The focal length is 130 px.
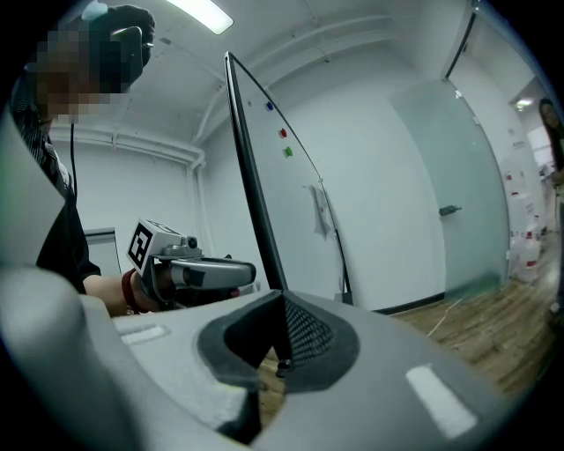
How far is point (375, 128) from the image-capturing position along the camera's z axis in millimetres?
1056

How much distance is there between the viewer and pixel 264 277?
1.823 meters

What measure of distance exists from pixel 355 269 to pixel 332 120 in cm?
169.8

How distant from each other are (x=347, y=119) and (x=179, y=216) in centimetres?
254.4

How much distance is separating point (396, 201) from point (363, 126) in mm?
868

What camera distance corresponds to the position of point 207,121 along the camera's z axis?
66.54 inches

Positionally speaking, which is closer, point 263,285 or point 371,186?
point 371,186

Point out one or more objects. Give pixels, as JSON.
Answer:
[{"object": "glass door", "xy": [440, 203]}]

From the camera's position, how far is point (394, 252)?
3.597 ft

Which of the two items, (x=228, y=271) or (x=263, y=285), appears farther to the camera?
(x=263, y=285)

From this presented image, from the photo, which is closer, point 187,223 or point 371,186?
point 371,186

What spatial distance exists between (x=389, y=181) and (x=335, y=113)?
99.5 cm

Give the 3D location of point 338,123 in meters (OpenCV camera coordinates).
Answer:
(0.634, -1.142, 1.233)

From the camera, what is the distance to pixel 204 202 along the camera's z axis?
2.054 meters

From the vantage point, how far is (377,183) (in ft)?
3.712

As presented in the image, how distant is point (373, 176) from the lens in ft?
3.757

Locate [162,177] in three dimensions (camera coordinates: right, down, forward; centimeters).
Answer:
(-180.9, -70.6, 153.7)

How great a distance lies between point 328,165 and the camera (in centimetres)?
134.0
